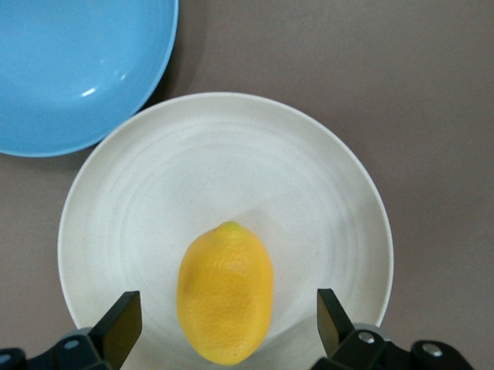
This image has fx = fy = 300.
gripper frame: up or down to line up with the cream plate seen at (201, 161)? up
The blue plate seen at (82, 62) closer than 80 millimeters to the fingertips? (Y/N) N
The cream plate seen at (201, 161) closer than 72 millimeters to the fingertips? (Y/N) N
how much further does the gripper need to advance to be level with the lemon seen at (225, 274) 14 millimeters
